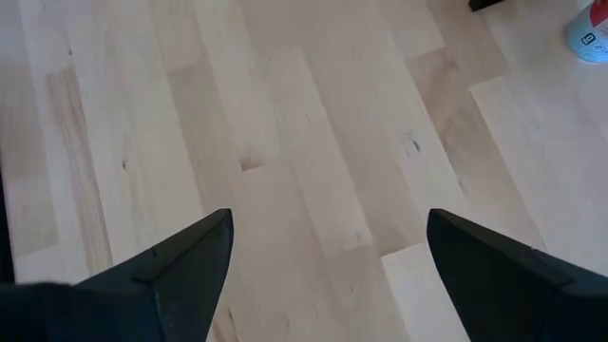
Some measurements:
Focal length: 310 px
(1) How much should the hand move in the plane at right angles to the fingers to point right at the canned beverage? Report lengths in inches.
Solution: right by 9.7 inches and up by 3.1 inches
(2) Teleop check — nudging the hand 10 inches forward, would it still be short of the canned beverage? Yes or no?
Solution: no
